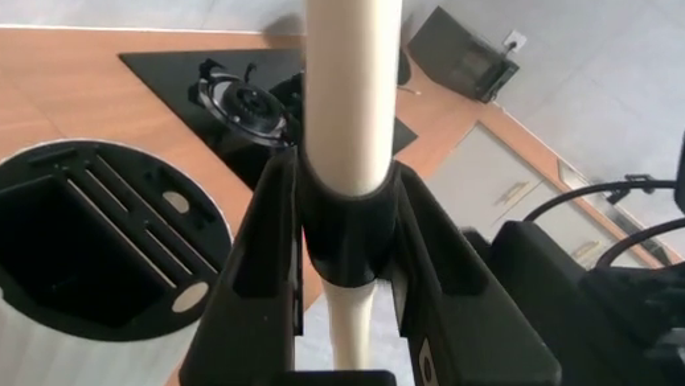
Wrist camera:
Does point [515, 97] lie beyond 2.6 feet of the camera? yes
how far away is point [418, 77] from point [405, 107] 1.3 feet
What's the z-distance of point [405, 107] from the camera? 4.2 feet
